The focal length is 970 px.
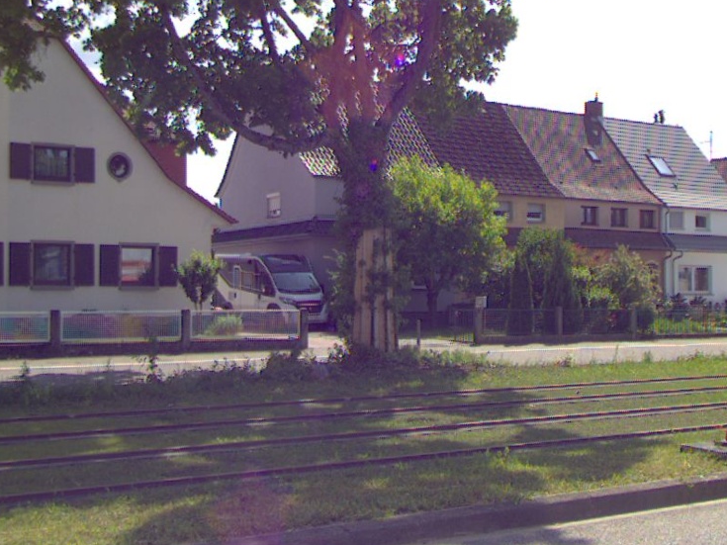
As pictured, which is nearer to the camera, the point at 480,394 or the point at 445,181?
the point at 480,394

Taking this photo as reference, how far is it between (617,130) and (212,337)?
3308cm

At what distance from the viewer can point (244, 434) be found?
970cm

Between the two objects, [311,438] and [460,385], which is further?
[460,385]

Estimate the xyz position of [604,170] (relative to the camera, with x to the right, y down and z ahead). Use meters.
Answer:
(11.76, -4.78, 47.78)

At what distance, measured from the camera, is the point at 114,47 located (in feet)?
56.0

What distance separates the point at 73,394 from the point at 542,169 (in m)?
35.2

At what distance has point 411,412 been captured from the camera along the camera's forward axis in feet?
38.3

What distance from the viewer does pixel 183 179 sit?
98.9 feet

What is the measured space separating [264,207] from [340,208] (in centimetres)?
2313

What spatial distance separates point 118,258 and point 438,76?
1370 centimetres

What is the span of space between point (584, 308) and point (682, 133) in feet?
80.8

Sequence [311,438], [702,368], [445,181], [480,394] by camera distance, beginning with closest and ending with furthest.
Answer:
[311,438] < [480,394] < [702,368] < [445,181]

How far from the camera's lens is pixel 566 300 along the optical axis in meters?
31.0

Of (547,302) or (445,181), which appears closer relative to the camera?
(547,302)

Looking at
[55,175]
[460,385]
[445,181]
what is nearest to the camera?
[460,385]

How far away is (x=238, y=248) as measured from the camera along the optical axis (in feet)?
119

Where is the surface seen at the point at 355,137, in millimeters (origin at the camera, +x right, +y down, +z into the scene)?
(-160, -2403, 18058)

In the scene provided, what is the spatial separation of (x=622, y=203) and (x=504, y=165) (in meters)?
6.44

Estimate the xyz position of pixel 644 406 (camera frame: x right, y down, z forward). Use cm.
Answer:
(355, 162, 1240)

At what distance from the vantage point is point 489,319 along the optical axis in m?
36.0

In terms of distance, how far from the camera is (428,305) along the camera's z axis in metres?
36.6

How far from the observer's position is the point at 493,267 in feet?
115
